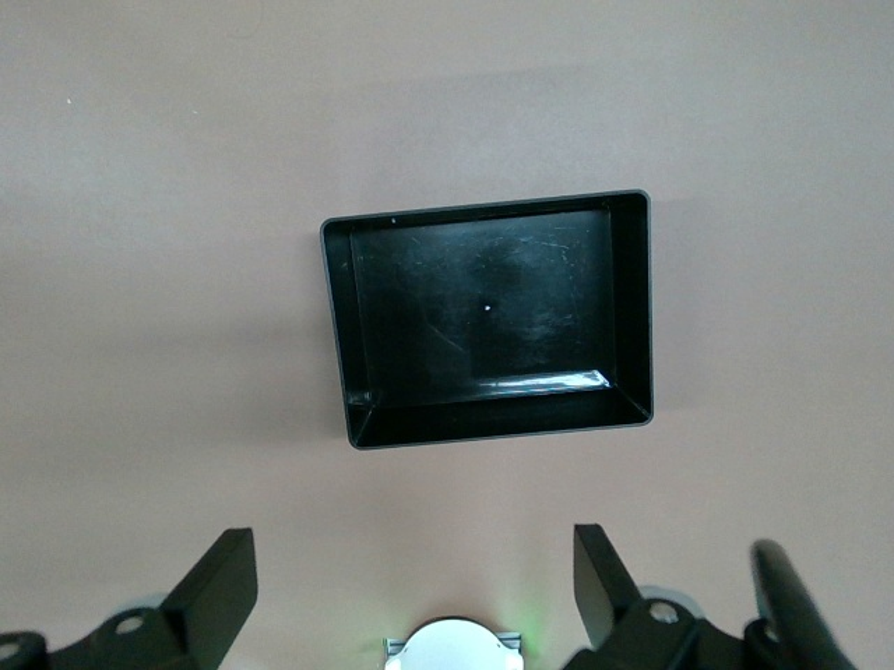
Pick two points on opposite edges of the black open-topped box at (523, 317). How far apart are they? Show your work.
Actual size ≈ 33.3 cm
Endpoints: (336, 334), (649, 306)
Size in pixels = √((649 − 336)² + (334 − 306)²) = 314 px
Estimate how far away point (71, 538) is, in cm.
70.7
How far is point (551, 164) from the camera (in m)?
0.61
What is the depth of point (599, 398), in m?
0.64
